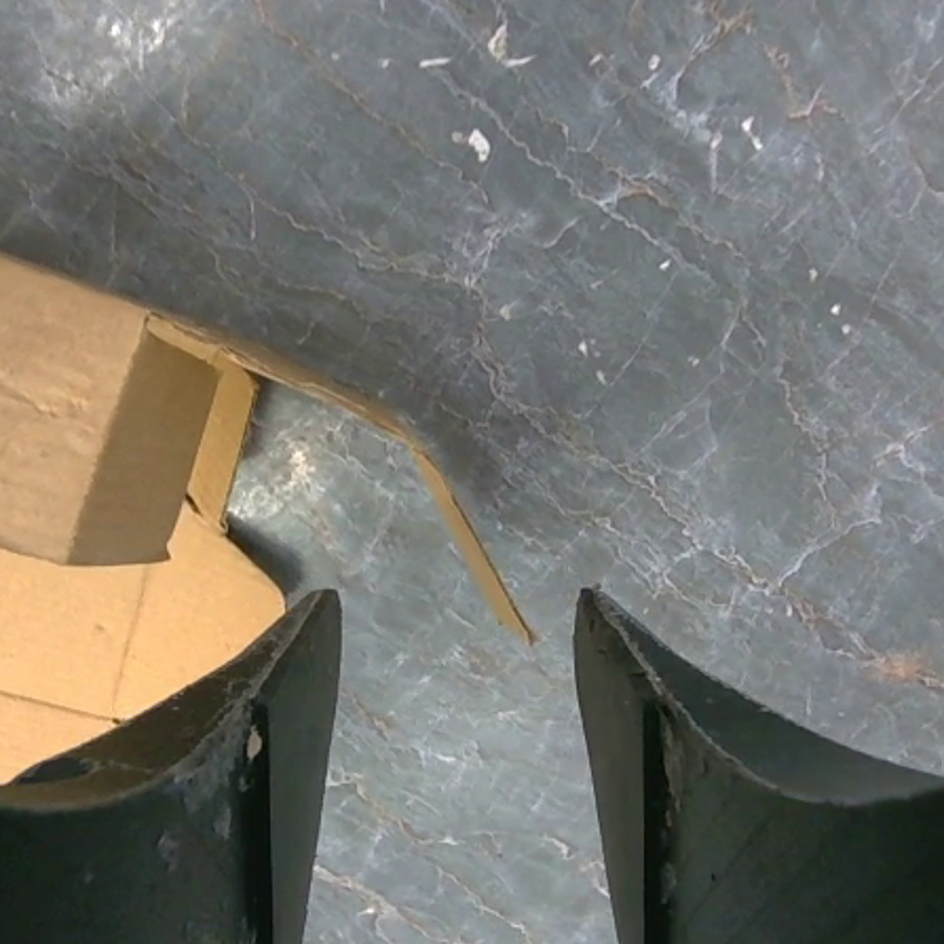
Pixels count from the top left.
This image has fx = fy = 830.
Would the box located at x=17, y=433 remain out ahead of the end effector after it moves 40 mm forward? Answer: no
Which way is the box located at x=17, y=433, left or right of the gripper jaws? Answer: Hmm, left.
